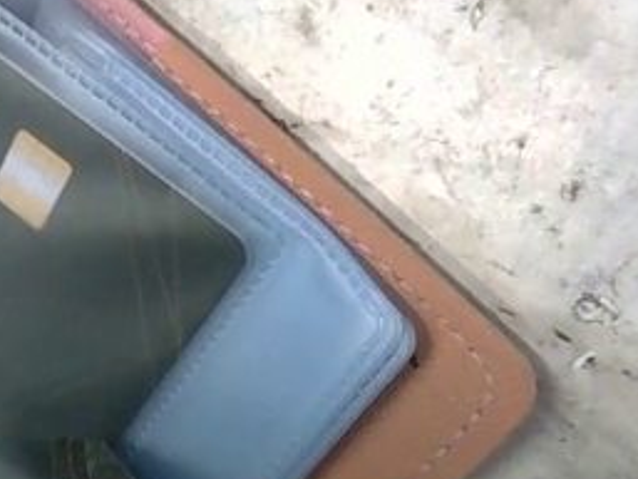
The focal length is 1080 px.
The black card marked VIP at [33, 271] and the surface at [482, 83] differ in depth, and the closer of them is the surface at [482, 83].
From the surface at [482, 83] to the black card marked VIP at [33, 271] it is 6.0 centimetres.
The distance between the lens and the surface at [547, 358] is 11.7 centimetres.
